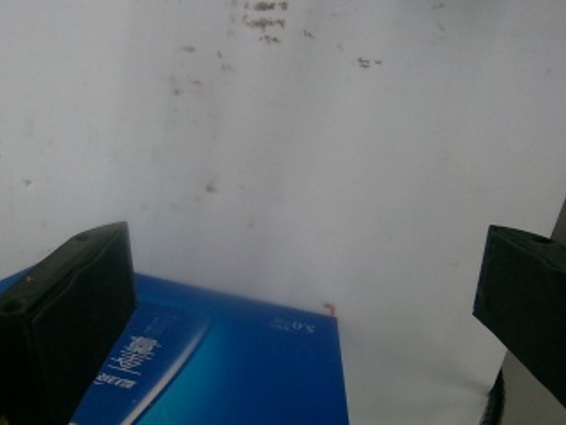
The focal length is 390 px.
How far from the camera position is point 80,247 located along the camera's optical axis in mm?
79

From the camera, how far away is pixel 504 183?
0.285 m

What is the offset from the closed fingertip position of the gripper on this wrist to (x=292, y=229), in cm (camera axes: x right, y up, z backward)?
(0.3, -0.6, -18.7)

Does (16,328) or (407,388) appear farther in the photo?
(407,388)

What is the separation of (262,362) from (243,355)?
0.013 meters

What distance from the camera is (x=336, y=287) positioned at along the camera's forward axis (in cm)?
31.0

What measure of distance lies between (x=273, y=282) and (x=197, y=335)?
8.3 centimetres

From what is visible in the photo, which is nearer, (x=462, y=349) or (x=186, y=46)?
(x=186, y=46)

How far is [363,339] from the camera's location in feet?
1.046

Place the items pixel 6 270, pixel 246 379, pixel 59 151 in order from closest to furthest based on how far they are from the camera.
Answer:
pixel 246 379 < pixel 59 151 < pixel 6 270

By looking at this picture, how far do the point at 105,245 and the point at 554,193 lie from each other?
31.1 cm

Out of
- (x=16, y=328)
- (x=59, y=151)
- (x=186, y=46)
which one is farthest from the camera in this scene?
(x=59, y=151)

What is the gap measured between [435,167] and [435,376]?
6.85 inches

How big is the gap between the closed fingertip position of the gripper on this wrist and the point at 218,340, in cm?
16.2

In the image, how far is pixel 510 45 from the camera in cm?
26.4

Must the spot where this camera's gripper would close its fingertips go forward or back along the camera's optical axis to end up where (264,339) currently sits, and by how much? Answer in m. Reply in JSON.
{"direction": "forward", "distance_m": 0.147}

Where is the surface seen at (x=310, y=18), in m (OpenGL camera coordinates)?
(0.019, 0.134, -0.266)

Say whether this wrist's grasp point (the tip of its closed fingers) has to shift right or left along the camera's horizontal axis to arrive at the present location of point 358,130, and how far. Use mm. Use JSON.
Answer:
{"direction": "right", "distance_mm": 50}

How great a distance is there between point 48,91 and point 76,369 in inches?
11.34

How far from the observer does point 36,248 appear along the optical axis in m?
0.319

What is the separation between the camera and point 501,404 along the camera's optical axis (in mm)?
326

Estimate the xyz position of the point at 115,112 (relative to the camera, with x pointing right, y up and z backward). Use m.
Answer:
(-0.128, 0.077, -0.289)

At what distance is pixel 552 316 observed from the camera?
72 millimetres

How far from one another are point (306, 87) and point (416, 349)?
22.6 centimetres

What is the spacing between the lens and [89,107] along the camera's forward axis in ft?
0.947

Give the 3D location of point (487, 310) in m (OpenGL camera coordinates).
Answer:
(0.048, -0.023, -0.091)

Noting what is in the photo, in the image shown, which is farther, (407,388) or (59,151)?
(407,388)
